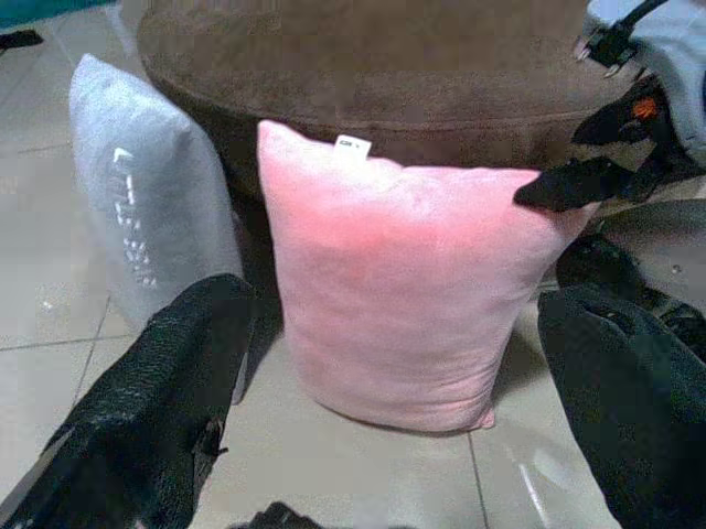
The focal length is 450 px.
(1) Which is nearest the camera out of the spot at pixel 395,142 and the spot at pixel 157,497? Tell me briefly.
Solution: the spot at pixel 157,497
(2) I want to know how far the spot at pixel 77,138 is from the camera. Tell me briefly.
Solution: It's roughly 17.2 inches from the lens.
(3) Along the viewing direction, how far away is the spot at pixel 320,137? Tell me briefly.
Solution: Close to 16.3 inches.
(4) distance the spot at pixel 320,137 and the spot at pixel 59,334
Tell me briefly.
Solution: 25.5 inches or so.
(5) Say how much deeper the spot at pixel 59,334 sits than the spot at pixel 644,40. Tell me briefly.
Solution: Depth difference is 22.3 inches.
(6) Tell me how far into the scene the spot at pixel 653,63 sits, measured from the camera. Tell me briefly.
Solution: About 8.3 inches.
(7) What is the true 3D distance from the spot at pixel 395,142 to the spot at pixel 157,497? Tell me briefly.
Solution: About 14.5 inches.
